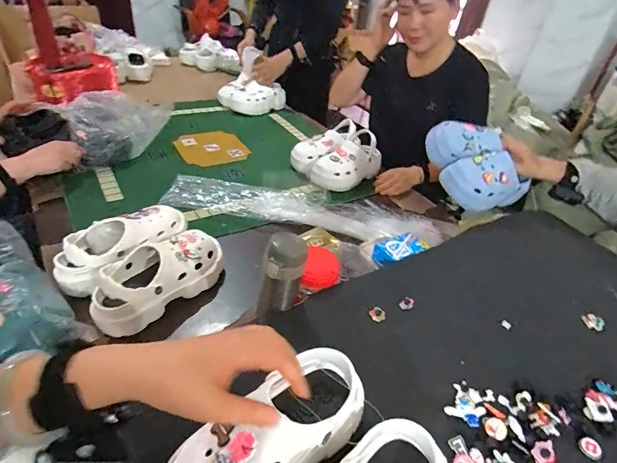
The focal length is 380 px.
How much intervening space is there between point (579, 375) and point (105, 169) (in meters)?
1.105

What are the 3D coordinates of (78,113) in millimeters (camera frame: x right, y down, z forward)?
(-684, -353, 1135)

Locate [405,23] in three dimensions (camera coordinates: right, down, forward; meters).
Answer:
(0.280, -0.603, 1.107)

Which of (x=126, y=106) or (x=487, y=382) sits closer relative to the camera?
(x=487, y=382)

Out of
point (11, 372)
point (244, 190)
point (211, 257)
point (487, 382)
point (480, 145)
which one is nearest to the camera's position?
point (11, 372)

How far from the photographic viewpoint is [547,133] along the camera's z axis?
2.288 meters

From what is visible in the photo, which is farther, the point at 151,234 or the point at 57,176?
the point at 57,176

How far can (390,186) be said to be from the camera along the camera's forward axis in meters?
1.139

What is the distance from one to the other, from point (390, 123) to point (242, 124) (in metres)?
0.547

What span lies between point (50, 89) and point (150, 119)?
0.469 metres

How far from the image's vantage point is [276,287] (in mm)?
613

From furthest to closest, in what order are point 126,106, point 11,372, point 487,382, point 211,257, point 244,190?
point 126,106 → point 244,190 → point 211,257 → point 487,382 → point 11,372

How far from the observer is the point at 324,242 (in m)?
0.828

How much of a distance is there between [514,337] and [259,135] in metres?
1.050

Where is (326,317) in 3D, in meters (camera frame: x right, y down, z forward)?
(0.029, 0.138, 0.608)

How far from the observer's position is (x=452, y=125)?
35.17 inches

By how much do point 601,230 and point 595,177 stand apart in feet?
4.348

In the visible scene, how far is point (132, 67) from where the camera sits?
1.619 meters

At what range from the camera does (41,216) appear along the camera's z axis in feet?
3.102

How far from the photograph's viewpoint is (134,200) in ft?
3.323

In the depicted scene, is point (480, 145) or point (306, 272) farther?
point (480, 145)

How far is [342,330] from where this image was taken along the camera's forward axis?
1.941ft

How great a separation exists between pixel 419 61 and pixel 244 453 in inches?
48.26
